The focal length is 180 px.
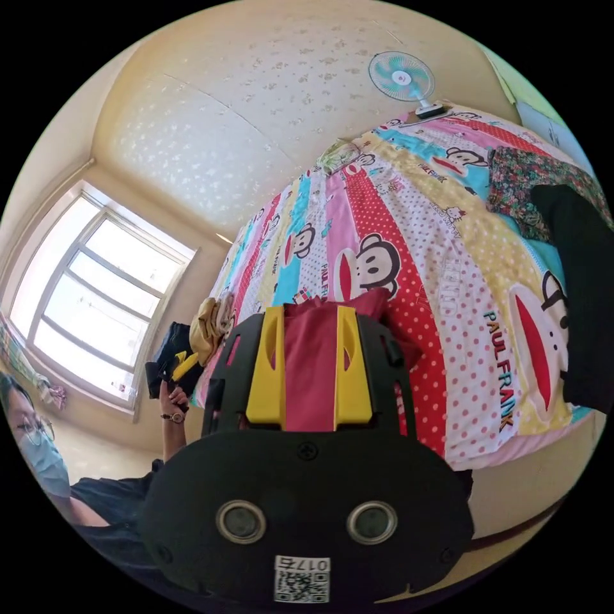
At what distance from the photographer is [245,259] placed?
1.040 meters

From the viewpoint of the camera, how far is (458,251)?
0.243 m

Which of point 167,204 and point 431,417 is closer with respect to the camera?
point 431,417

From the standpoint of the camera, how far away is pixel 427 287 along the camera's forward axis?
26.5cm

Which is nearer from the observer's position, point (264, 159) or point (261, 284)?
point (261, 284)

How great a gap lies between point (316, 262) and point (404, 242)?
0.264 m

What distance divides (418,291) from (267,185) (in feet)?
4.987

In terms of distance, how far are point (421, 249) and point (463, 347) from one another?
0.664 ft

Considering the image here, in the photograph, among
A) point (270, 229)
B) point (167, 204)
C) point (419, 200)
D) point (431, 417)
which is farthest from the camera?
point (167, 204)

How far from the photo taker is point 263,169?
1.134m

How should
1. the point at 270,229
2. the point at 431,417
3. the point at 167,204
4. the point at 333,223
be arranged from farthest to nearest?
1. the point at 167,204
2. the point at 270,229
3. the point at 333,223
4. the point at 431,417

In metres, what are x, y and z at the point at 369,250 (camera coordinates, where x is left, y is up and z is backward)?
(-0.144, 0.147, -0.392)

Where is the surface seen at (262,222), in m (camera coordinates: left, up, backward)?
(0.339, 0.663, -1.202)

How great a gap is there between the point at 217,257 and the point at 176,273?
1.586ft

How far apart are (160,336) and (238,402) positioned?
1777mm

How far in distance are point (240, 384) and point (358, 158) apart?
41.70 inches

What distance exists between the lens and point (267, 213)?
1226mm

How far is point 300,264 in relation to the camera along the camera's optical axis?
1.914 feet

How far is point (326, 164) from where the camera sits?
79.5cm

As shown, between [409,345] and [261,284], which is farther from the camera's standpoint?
[261,284]

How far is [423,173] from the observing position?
360 millimetres

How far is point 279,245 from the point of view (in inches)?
29.91

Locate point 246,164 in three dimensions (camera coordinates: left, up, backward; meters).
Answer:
(0.492, 1.180, -1.085)
